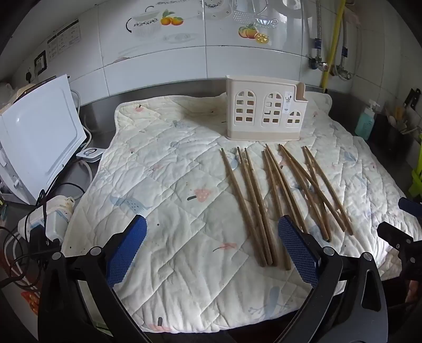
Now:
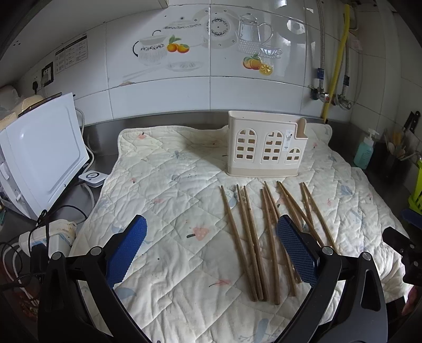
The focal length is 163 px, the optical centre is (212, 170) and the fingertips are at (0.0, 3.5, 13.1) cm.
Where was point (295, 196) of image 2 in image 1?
[298, 159]
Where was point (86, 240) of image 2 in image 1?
[84, 214]
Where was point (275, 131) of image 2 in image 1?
[274, 92]
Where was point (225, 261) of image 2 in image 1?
[230, 223]
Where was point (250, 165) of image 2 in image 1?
[250, 128]
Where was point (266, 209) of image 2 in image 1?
[269, 170]
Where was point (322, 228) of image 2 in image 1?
[328, 190]
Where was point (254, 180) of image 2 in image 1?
[255, 143]
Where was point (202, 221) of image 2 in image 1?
[204, 183]
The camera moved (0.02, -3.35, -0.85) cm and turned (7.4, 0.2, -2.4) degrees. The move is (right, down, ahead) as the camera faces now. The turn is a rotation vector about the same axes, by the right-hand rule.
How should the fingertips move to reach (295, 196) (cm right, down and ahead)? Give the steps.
Same point in image 1: (298, 159)
Lens distortion: too large to triangulate
Depth ≈ 32.3 cm
Right of the camera ≈ 18.3 cm
Down from the camera ≈ 5.9 cm
From the fingertips = (right, down, depth) - fingertips = (18.3, 5.9, 32.3) - (0.0, 3.5, 13.1) = (18.3, 2.4, 19.2) cm
Between the fingers? no
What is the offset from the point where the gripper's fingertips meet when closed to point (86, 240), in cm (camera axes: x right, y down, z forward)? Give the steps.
Same point in image 1: (84, 214)
Lens distortion: too large to triangulate
Depth ≈ 20.4 cm
Right of the camera ≈ -22.6 cm
Down from the camera ≈ 12.5 cm
From the fingertips = (right, down, depth) - fingertips = (-22.6, 12.5, 20.4) - (0.0, 3.5, 13.1) = (-22.6, 9.0, 7.3) cm
Between the fingers? no
